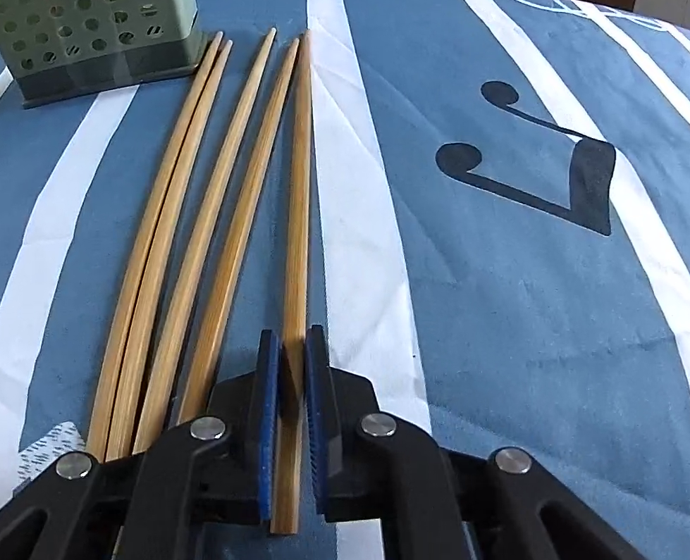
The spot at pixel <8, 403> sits 114 mm from the camera.
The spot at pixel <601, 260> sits 152 mm from the camera.
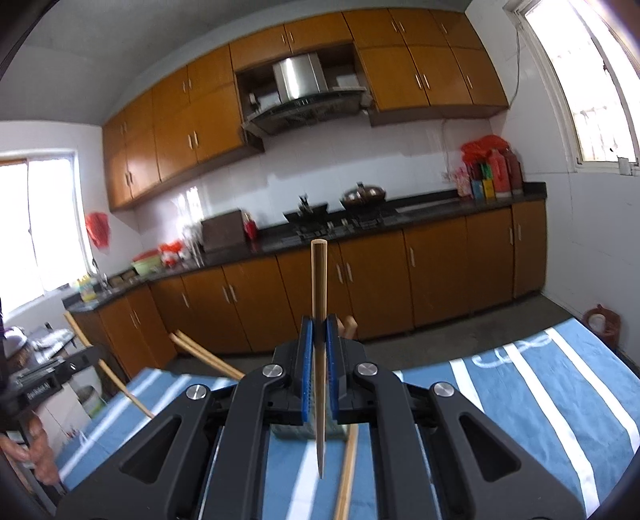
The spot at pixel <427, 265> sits 1374 mm from the camera.
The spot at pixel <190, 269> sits 1552 mm from the camera.
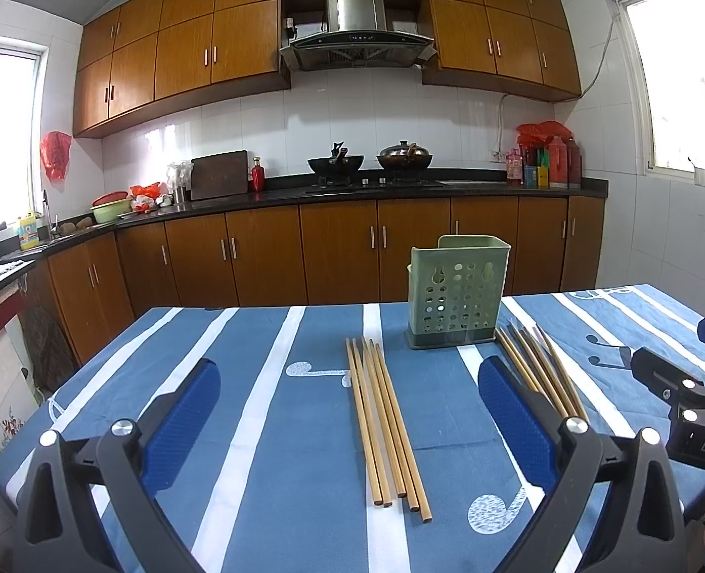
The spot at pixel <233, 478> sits 222 mm from the camera.
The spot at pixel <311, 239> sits 1502 mm from the camera.
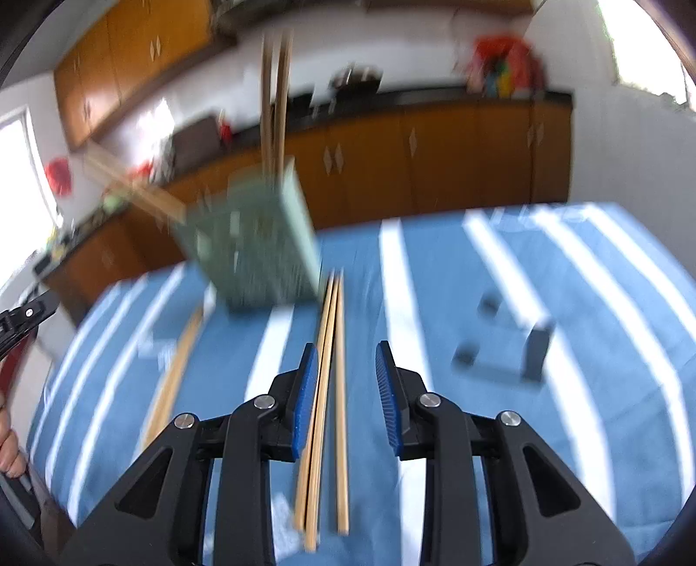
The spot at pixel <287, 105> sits 1183 mm from the camera.
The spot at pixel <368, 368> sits 225 mm from the camera.
